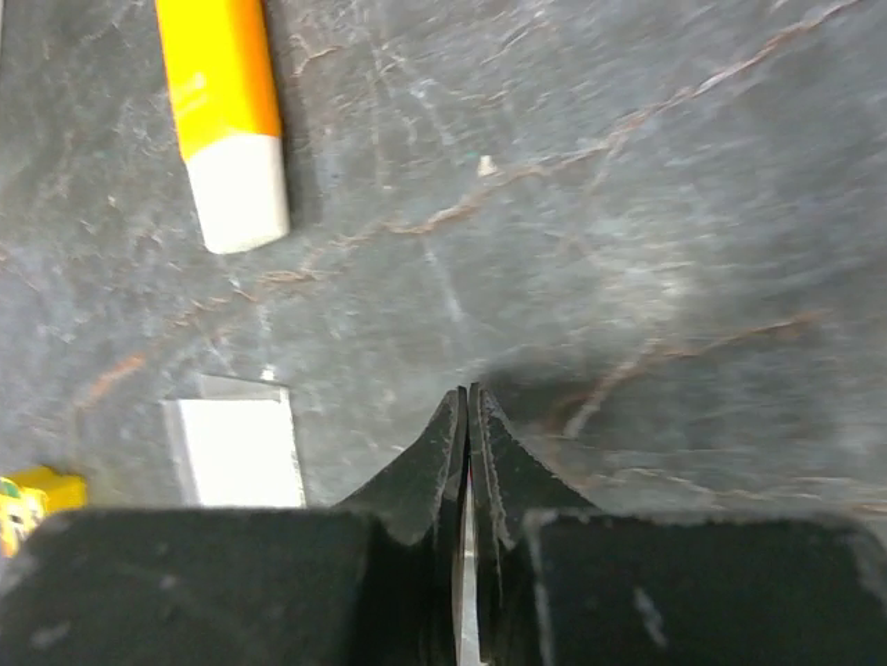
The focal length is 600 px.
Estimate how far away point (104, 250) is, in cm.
24.5
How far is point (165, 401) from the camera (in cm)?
23.8
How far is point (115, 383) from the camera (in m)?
0.26
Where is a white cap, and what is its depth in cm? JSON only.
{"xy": [234, 167], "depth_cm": 16.4}
